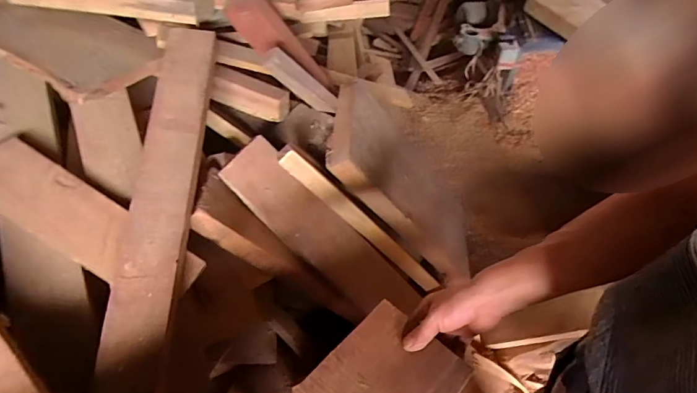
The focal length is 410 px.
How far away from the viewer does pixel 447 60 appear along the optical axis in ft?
7.42

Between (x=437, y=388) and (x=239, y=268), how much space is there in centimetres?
54.7

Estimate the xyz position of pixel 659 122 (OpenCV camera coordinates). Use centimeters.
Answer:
(121.5, -28.9, 159.1)

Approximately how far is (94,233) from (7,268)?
0.580 feet

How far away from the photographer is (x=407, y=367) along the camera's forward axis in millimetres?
533

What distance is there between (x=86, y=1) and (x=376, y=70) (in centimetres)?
101.2

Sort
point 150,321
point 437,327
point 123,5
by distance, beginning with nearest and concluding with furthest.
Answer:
point 437,327 → point 150,321 → point 123,5

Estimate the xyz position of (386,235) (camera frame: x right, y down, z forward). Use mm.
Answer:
(104, 106, 1114)

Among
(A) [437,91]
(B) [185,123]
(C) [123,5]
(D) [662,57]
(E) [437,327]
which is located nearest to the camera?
(E) [437,327]

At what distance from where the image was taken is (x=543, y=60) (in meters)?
1.62

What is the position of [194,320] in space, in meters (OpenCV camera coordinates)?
(-0.325, 0.262, 0.861)

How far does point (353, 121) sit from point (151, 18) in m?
0.58

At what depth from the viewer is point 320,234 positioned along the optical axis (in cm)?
96.9

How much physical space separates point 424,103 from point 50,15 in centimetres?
137.3

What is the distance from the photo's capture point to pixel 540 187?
1.61 m

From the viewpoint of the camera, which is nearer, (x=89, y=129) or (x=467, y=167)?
(x=89, y=129)

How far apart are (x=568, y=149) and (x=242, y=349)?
139.1cm

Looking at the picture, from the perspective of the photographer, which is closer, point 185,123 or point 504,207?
point 185,123

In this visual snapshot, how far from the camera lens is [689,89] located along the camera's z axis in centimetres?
156.0

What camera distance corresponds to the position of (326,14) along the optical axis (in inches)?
51.32

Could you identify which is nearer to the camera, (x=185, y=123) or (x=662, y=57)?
(x=185, y=123)

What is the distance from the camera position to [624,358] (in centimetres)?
30.9

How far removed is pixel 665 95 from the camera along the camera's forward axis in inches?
61.77
